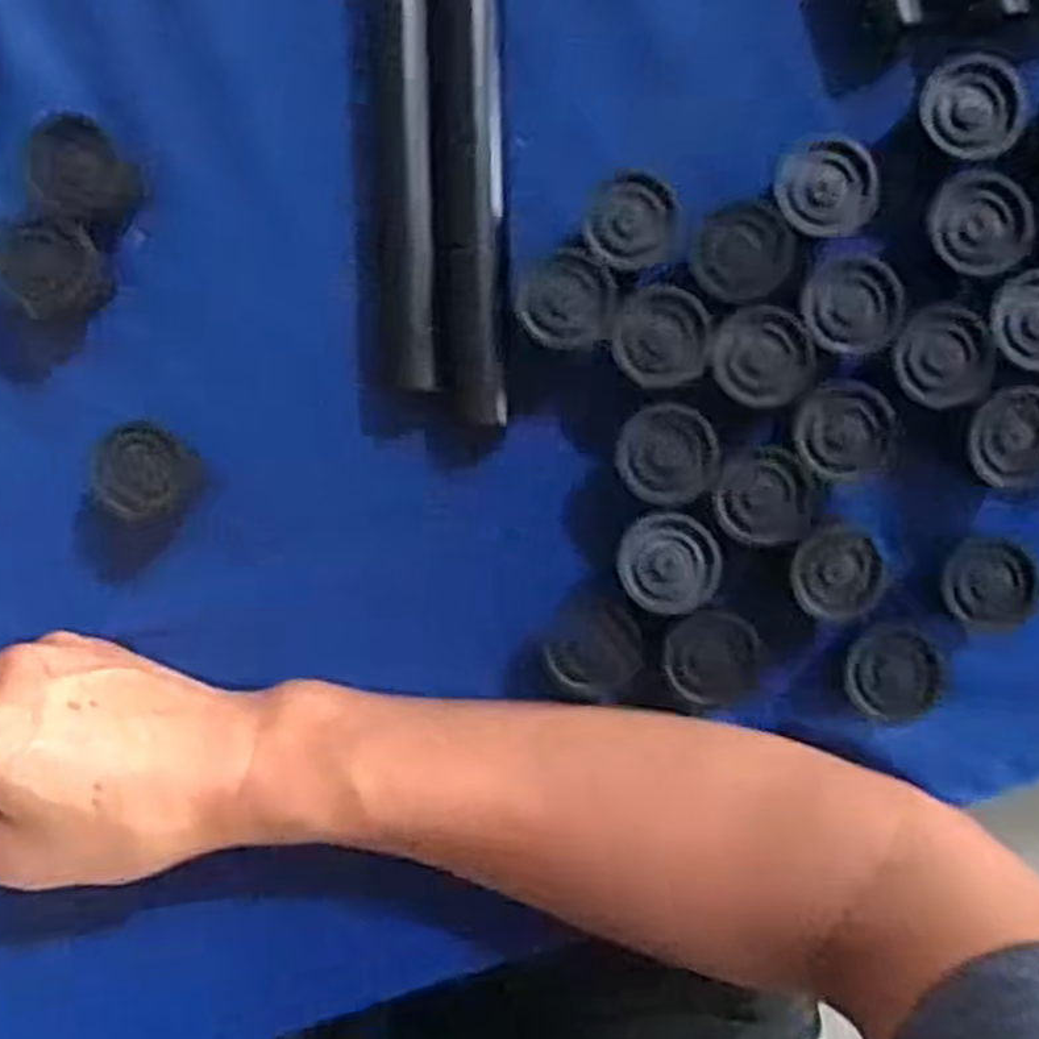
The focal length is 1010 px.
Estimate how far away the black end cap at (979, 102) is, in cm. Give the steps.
Opposite edges: (974, 53), (974, 164)
Physical size ≈ 3.9 cm
Size in pixels = 164 - 53 = 111 px
Distance = focal length × physical size / size in pixels = 1010 × 3.9 / 111 = 35.5 cm
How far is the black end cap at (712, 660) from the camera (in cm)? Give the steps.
Opposite edges: (660, 660), (764, 660)
Physical size ≈ 3.7 cm
Size in pixels = 764 - 660 = 104 px
Distance = focal length × physical size / size in pixels = 1010 × 3.7 / 104 = 35.9 cm
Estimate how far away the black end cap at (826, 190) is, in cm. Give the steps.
Opposite edges: (773, 190), (880, 190)
Physical size ≈ 3.7 cm
Size in pixels = 880 - 773 = 107 px
Distance = focal length × physical size / size in pixels = 1010 × 3.7 / 107 = 34.9 cm
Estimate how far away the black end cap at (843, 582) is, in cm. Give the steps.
Opposite edges: (837, 524), (837, 626)
Physical size ≈ 3.6 cm
Size in pixels = 626 - 524 = 102 px
Distance = focal length × physical size / size in pixels = 1010 × 3.6 / 102 = 35.6 cm
